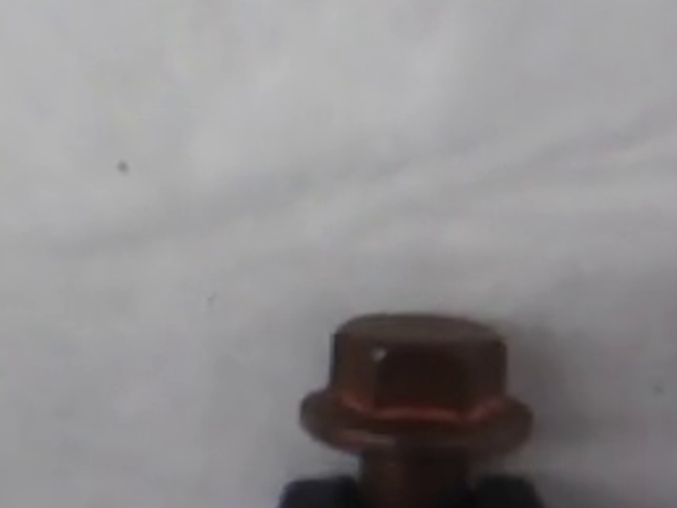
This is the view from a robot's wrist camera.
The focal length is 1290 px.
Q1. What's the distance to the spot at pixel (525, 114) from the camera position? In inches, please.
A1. 4.6 inches

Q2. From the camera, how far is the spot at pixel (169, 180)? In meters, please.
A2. 0.117 meters

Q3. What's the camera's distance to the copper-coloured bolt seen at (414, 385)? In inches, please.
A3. 4.3 inches

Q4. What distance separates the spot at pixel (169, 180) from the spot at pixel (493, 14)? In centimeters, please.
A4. 3.3 centimeters

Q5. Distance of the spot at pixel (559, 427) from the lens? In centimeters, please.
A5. 11.7 centimeters

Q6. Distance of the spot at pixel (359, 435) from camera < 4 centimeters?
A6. No

